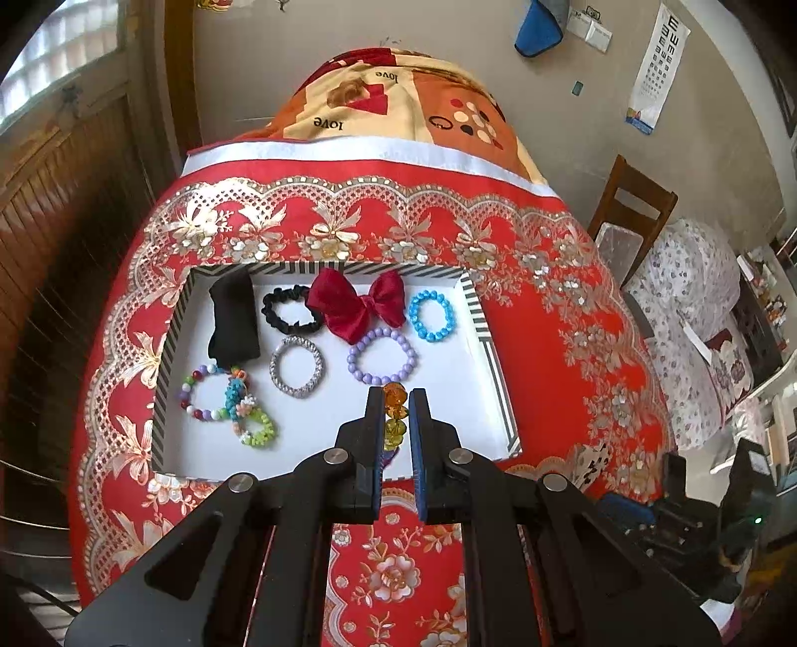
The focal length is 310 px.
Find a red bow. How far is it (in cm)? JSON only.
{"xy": [347, 313], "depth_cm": 31.5}
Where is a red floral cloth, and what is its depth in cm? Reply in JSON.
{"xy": [591, 414], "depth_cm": 32.7}
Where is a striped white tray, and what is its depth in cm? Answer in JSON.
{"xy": [461, 376], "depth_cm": 32.2}
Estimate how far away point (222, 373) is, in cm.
27.0
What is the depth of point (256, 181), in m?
0.394
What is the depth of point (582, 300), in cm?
44.0
